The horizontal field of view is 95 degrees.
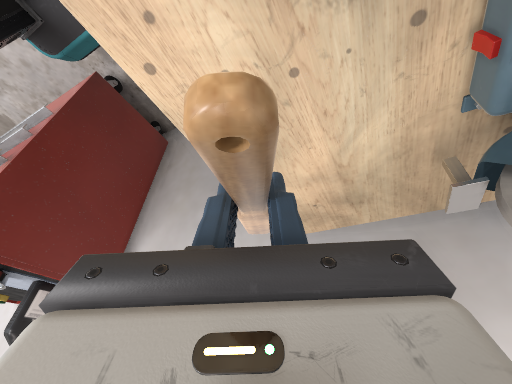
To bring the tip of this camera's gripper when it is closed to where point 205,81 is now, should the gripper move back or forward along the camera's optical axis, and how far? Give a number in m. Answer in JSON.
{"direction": "back", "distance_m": 0.115}

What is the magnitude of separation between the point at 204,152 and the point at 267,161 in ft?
0.064

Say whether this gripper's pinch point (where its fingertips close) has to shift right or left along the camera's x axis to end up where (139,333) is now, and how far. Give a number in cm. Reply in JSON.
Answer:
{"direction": "left", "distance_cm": 2.4}

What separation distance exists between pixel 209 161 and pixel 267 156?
17 millimetres

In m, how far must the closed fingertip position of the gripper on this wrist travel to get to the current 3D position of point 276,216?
0.054

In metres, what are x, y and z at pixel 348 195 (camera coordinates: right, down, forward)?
(0.176, 0.007, 0.445)

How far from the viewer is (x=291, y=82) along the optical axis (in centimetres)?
27.6

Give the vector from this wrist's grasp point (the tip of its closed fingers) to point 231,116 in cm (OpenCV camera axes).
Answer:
(-0.3, -1.1, -11.6)

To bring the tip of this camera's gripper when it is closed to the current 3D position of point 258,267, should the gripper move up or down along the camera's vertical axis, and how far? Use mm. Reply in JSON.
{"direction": "down", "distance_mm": 27}

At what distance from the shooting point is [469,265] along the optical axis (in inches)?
17.41

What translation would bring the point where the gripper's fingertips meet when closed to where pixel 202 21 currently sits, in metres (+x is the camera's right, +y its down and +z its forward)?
(-0.050, -0.164, 0.068)

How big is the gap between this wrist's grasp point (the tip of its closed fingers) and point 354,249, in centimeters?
9.9

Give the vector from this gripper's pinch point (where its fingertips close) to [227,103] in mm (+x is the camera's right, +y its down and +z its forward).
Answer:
(-3, -13, -117)

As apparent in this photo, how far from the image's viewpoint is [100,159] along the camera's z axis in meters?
0.977

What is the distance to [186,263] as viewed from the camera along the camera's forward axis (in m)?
0.073

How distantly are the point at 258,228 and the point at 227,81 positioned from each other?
20.2 cm

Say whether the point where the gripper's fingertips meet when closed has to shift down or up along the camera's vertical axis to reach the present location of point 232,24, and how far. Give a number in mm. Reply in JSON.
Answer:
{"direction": "up", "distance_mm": 162}

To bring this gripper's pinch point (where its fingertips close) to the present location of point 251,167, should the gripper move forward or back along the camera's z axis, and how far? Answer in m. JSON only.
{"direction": "back", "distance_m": 0.090}

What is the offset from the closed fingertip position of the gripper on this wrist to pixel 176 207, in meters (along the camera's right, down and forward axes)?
(-0.330, 0.069, 0.815)

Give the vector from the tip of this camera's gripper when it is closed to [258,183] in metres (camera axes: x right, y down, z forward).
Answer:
(0.003, 0.001, -0.072)
